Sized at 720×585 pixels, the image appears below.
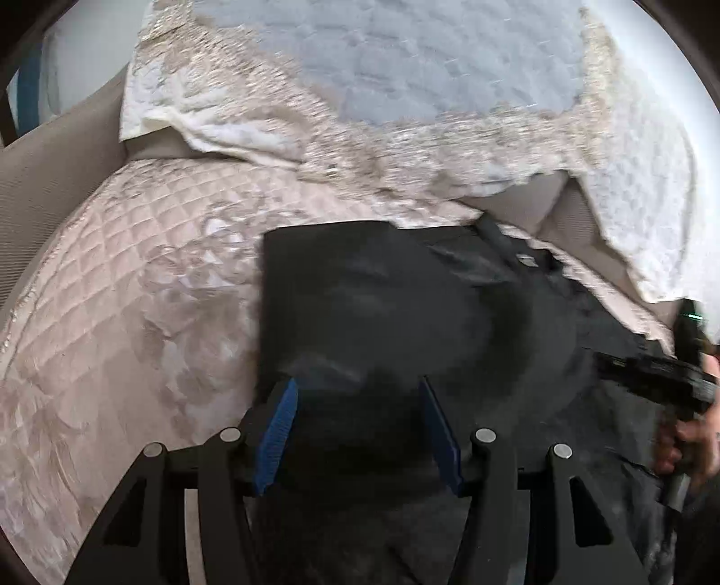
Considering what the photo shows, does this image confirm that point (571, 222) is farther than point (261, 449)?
Yes

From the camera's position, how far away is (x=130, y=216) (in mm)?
181

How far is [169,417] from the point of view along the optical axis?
0.354 ft

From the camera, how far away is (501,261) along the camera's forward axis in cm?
26.2

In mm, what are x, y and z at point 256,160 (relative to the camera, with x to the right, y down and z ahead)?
(-116, -170, 276)

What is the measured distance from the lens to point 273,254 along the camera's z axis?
17.7 cm

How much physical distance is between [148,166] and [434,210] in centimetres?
37.2

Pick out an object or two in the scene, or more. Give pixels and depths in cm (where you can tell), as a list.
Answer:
- pink quilted cover [134,293]: 14.2 cm
- white lace-edged cover [405,90]
- black garment [383,293]: 17.0 cm

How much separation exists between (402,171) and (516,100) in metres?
0.192

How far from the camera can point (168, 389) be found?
0.116m

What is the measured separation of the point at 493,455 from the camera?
61 mm

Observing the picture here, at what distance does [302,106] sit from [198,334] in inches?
10.56

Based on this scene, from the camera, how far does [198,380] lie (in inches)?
4.95

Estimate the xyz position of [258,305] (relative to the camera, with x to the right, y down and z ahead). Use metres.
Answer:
(-0.061, 0.000, 0.167)

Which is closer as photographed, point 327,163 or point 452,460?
point 452,460

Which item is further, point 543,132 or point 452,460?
point 543,132

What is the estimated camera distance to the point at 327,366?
5.24 inches

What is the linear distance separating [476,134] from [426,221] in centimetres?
13.4
